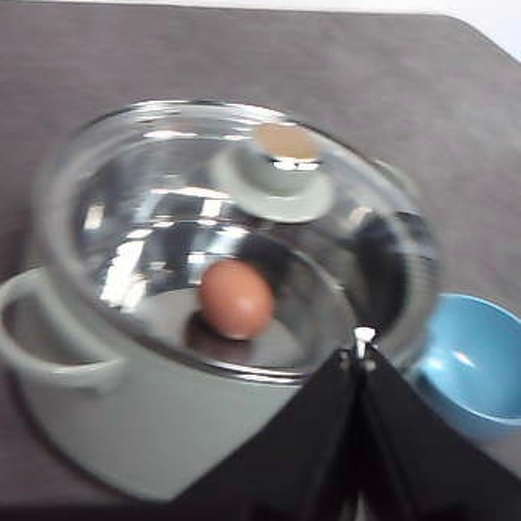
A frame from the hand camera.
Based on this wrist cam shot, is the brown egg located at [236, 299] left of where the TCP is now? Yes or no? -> Yes
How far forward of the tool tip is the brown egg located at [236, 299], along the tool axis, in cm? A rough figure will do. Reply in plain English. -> Moving straight along its axis, the tool tip reaches the level of the brown egg located at [236, 299] after 28 cm.
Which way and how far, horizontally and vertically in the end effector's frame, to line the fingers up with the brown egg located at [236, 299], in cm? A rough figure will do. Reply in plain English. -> To center the brown egg located at [236, 299] on the tool axis, the gripper moves 7 cm to the left and 13 cm down.
